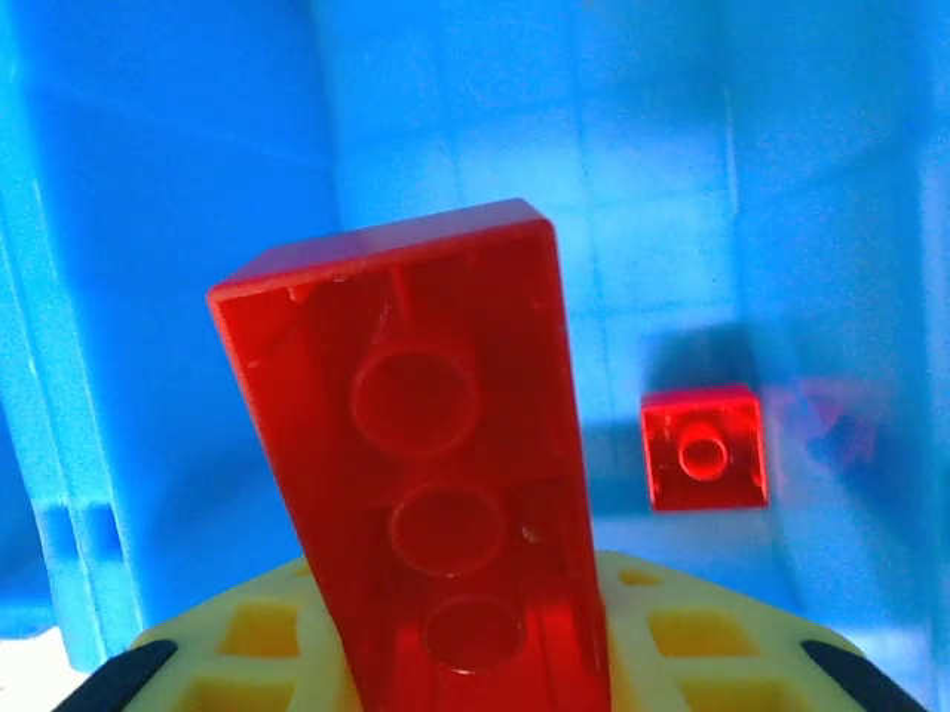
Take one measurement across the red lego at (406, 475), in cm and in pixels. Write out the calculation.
True size: about 3.2 cm
Endpoints: (282, 492), (581, 453)
Size in pixels = sqrt((581 - 282)^2 + (492 - 453)^2) = 302 px
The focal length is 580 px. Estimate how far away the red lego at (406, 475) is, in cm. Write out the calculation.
Distance = focal length * true size / size in pixels = 580 * 3.2 / 302 = 6.1 cm
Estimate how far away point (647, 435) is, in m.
0.172
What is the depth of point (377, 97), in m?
0.195
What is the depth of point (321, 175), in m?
0.191
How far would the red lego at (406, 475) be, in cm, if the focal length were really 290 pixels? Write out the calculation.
Distance = focal length * true size / size in pixels = 290 * 3.2 / 302 = 3.1 cm
